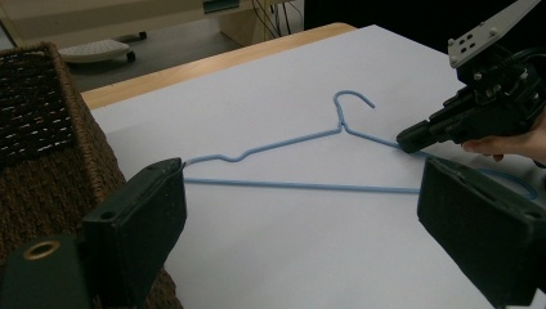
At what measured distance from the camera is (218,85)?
0.447 m

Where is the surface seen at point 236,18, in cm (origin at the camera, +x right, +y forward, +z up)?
(-24.1, 180.5, 88.2)

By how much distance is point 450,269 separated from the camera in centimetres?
24.2

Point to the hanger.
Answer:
(290, 186)

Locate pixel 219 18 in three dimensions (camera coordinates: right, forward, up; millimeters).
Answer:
(-385, 1987, 971)

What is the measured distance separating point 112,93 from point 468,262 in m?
0.511

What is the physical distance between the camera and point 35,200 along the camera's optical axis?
10.97 inches

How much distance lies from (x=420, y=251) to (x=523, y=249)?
0.222 m

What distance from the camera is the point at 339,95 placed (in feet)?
1.425

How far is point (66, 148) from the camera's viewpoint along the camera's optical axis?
0.330 meters

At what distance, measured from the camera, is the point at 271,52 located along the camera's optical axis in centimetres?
57.8

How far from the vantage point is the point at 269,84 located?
45.3 centimetres

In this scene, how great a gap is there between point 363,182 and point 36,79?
358mm

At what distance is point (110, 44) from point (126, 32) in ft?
1.523

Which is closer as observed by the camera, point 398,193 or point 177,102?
point 398,193

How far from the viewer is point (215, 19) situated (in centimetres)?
219.3

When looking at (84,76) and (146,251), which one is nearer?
(146,251)

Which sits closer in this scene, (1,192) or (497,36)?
(497,36)
